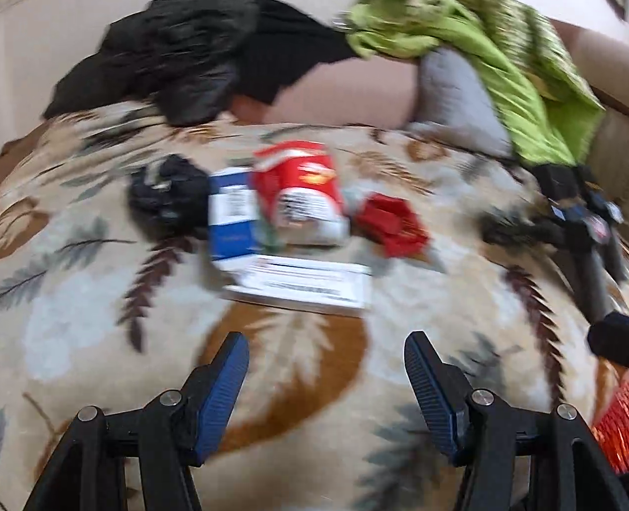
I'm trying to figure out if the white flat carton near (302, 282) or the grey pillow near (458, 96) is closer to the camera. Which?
Looking at the white flat carton near (302, 282) and the grey pillow near (458, 96), the camera sits closer to the white flat carton.
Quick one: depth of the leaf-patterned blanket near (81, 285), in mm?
Judging by eye, the leaf-patterned blanket near (81, 285) is 210 mm from the camera.
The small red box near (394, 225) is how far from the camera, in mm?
The small red box near (394, 225) lies at roughly 314 mm from the camera.
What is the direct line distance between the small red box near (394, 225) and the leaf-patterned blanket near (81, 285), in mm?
In the real scene, the small red box near (394, 225) and the leaf-patterned blanket near (81, 285) are separated by 312 mm, point to point.
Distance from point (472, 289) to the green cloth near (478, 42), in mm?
Measured in 3D, the distance from the green cloth near (478, 42) to point (472, 289) is 694 mm.
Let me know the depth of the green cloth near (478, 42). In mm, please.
From the viewpoint of this photo, the green cloth near (478, 42) is 556 mm away.
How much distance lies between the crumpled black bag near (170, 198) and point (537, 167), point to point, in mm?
The distance separating the crumpled black bag near (170, 198) and point (537, 167) is roughly 404 mm.
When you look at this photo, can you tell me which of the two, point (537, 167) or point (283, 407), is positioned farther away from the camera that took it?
In terms of distance to the camera, between point (537, 167) and point (283, 407) the larger belongs to point (537, 167).
